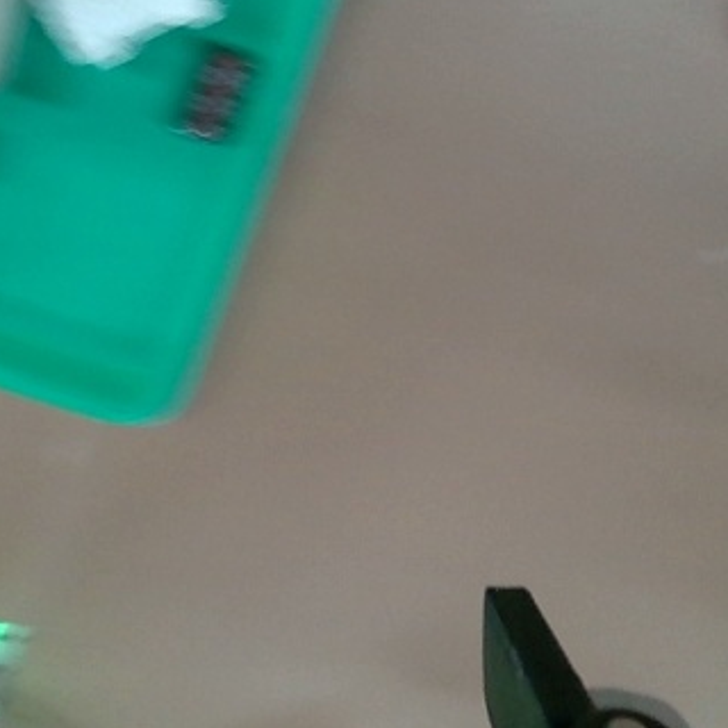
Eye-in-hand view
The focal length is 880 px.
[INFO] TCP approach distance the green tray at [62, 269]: 39.3 cm
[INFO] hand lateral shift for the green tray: left 13.0 cm
